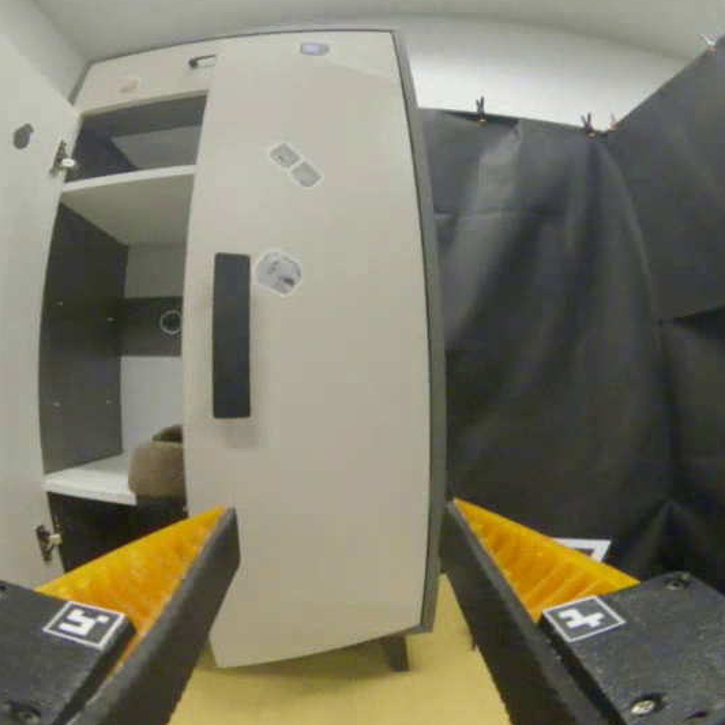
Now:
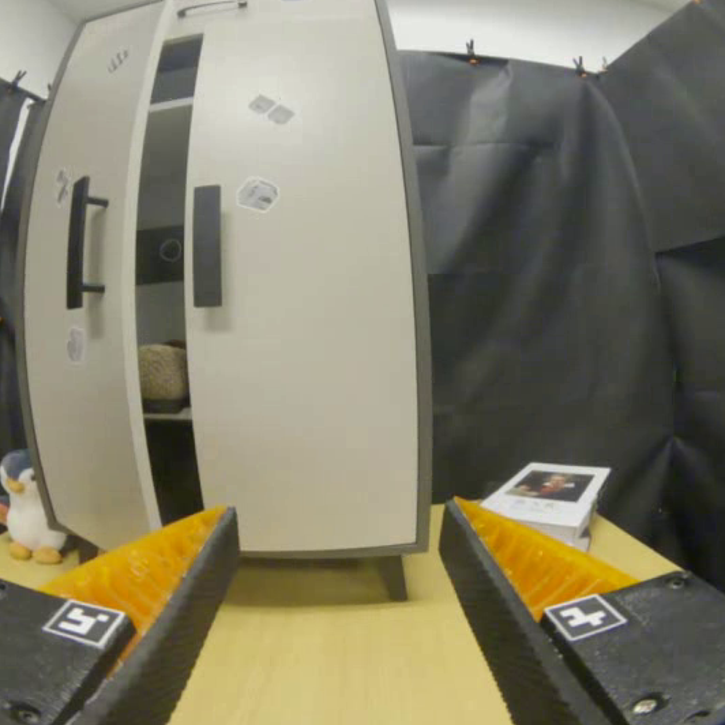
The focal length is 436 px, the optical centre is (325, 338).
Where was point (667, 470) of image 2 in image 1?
[662, 531]
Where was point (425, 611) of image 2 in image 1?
[428, 680]
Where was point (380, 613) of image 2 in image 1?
[383, 685]
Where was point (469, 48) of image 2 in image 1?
[479, 106]
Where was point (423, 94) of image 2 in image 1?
[435, 156]
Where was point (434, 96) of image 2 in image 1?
[443, 159]
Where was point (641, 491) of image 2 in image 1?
[637, 552]
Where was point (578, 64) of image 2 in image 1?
[586, 123]
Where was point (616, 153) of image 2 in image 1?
[623, 218]
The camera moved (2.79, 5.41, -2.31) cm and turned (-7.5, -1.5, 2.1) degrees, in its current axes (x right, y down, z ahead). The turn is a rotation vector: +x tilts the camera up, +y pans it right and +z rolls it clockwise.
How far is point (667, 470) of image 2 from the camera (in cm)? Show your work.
Match in image 1: (662, 531)
Lens distortion: too large to triangulate
Depth ~ 89.8 cm
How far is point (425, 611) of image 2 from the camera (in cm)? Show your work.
Match in image 1: (428, 680)
Lens distortion: too large to triangulate
Depth ~ 43.2 cm
